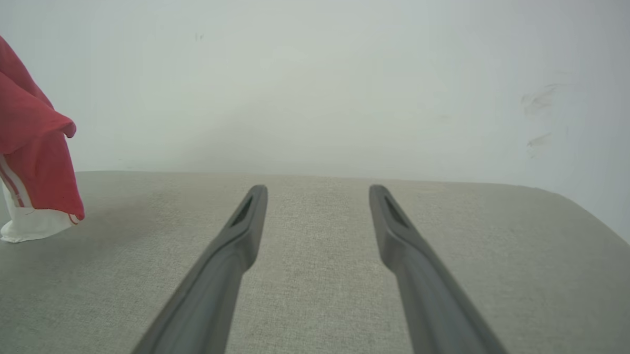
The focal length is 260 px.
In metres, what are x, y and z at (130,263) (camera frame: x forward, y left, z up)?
(0.295, 0.217, -0.102)

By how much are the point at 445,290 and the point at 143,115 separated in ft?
2.693

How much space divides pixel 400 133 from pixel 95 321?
1.933 ft

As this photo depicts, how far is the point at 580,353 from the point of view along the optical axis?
195 mm

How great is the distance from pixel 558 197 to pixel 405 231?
50.6 cm

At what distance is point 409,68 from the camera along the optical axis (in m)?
0.521

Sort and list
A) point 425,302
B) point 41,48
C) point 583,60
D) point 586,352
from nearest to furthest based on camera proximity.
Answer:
point 425,302 < point 586,352 < point 583,60 < point 41,48

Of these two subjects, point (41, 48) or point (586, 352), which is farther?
point (41, 48)

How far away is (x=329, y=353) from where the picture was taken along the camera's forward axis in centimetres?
20.5

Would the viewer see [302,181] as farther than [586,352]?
Yes

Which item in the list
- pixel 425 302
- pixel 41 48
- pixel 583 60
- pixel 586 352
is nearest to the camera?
pixel 425 302

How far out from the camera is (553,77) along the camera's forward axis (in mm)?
480

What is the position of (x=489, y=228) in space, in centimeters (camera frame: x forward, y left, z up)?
(32.9, -22.8, -6.7)

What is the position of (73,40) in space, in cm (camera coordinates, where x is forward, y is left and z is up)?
(61.9, 61.6, 34.8)

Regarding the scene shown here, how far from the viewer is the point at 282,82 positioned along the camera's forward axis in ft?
1.898

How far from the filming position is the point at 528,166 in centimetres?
56.7

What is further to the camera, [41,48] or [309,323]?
[41,48]

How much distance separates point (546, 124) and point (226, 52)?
0.707 metres

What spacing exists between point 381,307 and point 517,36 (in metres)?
0.549

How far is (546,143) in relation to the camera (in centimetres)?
53.9

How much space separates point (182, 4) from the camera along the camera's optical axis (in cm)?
53.8

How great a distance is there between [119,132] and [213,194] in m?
0.526

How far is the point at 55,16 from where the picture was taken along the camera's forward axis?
0.596 metres
